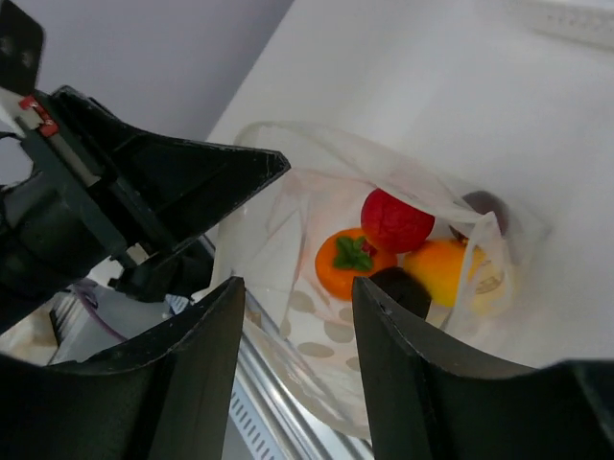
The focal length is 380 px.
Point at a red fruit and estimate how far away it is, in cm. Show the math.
Location: (395, 227)
Edges: (361, 209), (423, 242)
Size in the image = √((423 - 361)² + (242 - 209)²) = 70 px
Real size ≈ 6.5 cm
Distance from the camera = focal length × real size / size in the image = 380 × 6.5 / 70 = 35.3 cm
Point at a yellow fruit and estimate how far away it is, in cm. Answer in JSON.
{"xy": [436, 264], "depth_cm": 32.4}
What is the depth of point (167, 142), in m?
0.202
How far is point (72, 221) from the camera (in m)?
0.187
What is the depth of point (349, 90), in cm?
53.8
